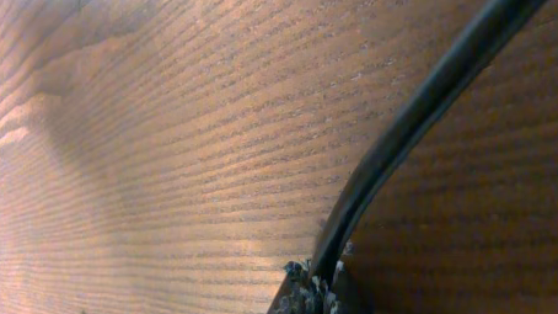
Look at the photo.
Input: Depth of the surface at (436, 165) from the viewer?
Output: 0.08 metres.
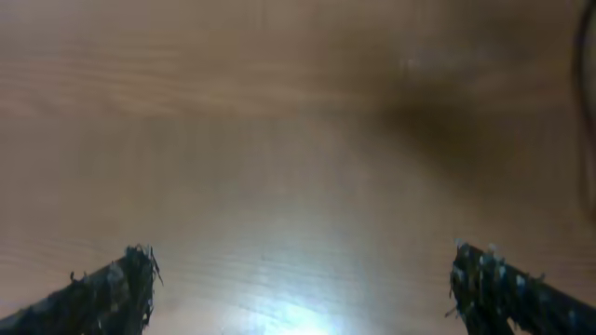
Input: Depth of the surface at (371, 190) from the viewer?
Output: 0.25 metres.
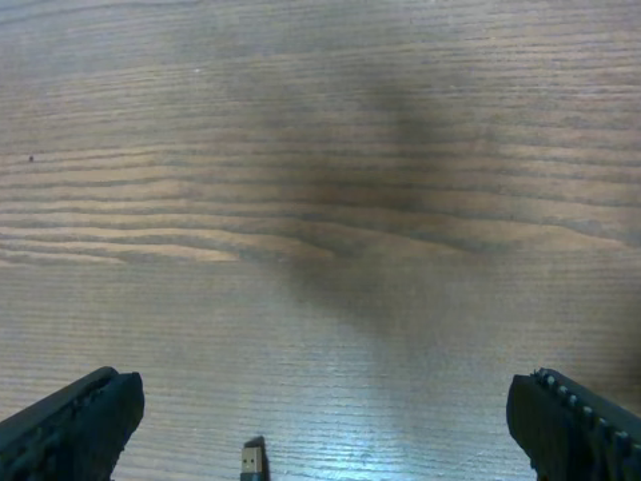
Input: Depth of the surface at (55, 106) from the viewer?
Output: 0.31 metres.
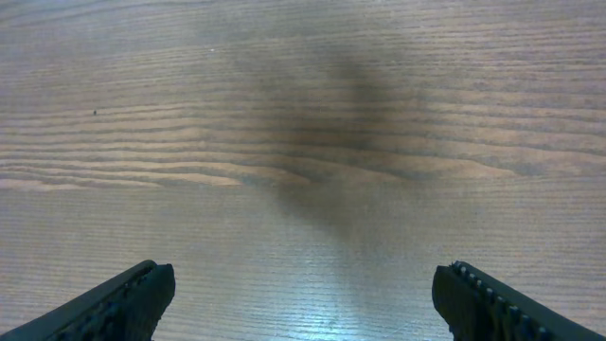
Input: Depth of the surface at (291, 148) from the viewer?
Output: 0.27 metres.
